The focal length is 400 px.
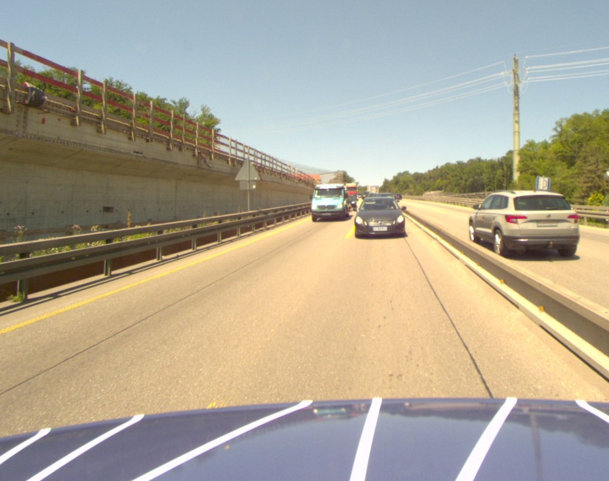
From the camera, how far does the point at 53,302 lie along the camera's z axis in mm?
8005

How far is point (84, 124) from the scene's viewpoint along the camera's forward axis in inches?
531

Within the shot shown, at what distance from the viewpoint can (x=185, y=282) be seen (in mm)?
8908

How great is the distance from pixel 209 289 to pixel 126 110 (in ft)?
32.8

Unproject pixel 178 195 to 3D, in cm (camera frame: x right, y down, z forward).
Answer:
(-607, -241, 2166)

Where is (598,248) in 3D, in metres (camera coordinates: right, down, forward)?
(5.26, 0.17, 6.28)

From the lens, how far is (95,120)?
547 inches

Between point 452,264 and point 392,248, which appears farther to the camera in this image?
point 392,248

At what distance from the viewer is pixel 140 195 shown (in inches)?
727

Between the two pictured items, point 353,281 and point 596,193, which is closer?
point 353,281

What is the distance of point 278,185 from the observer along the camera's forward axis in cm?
4032

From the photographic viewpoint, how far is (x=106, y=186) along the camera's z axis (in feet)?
53.6

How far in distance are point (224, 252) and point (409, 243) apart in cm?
593

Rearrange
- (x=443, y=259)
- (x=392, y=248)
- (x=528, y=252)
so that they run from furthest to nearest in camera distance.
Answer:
(x=392, y=248), (x=443, y=259), (x=528, y=252)

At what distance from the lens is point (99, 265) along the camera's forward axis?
8.72 m

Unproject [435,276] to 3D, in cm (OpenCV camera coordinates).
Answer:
(271, 73, 784)

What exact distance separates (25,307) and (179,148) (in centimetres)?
1258

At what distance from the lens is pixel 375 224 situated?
1354 centimetres

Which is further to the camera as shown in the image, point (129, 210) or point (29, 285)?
point (129, 210)

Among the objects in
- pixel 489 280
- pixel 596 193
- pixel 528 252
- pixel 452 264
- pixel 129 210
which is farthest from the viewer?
pixel 596 193

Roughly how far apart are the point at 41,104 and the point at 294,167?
119 ft

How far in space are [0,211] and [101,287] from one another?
551 centimetres

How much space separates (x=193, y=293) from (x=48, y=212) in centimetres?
856
